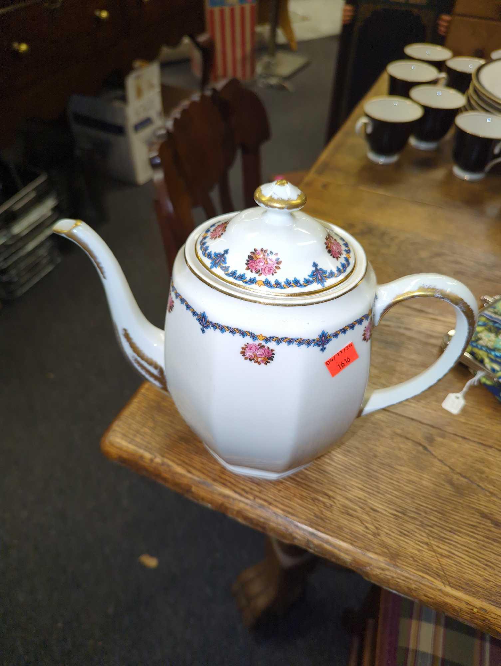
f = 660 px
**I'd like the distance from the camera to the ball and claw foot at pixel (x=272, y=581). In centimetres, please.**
I'd say 68.8 cm.

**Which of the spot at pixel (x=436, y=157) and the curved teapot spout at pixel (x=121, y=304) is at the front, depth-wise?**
The curved teapot spout at pixel (x=121, y=304).

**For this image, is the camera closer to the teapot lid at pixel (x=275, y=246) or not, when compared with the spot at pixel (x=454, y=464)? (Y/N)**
Y

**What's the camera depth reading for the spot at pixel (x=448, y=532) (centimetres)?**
39.4 cm from the camera.

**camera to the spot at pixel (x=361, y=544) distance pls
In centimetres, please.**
Depth: 38.7 cm.

